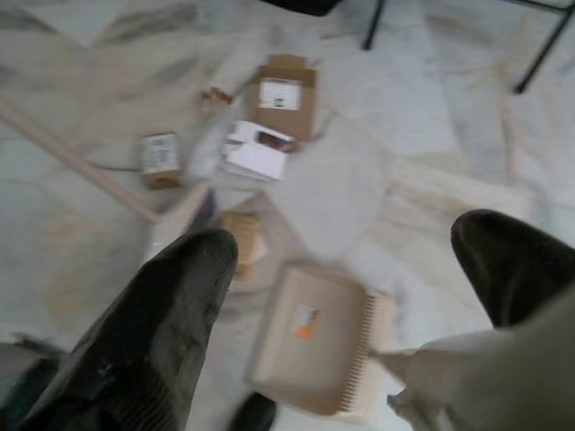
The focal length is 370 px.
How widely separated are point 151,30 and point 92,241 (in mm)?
607

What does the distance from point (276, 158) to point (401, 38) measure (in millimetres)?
514

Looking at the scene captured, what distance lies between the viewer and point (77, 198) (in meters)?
0.88

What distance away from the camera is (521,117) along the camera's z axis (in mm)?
917

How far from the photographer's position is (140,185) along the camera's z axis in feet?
2.87

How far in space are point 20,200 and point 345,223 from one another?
0.79 m

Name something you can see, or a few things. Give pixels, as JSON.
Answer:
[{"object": "handle", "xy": [458, 382]}]

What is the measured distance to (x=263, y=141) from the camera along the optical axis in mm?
852

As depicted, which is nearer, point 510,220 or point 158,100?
point 510,220

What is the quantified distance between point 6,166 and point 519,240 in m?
1.13

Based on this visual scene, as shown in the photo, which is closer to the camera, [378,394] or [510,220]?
[510,220]

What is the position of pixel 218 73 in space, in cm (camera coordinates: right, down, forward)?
(-18.2, -37.0, 96.7)

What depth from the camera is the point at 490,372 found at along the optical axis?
2.42 inches

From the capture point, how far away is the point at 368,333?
2.358 feet

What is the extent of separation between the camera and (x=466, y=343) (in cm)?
8.2

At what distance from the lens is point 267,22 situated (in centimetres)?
101.9

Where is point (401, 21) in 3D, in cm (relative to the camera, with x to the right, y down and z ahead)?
(32.1, -53.6, 101.4)

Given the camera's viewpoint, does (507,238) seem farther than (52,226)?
No
